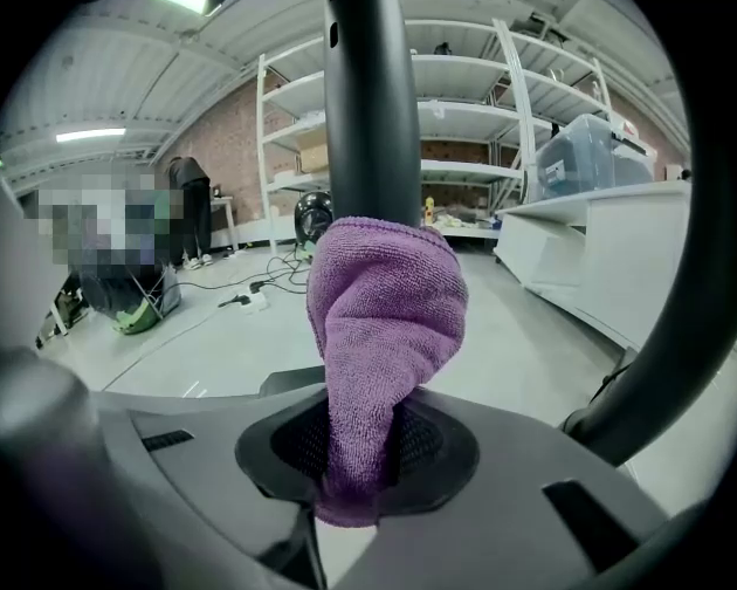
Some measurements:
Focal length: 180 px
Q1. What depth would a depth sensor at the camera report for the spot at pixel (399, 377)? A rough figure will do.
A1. 8 centimeters

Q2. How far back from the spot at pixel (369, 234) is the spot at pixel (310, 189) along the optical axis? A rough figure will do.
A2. 157 centimeters

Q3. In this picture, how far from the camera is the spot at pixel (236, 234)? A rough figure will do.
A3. 227 centimeters

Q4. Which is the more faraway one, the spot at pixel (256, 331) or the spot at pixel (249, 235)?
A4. the spot at pixel (249, 235)

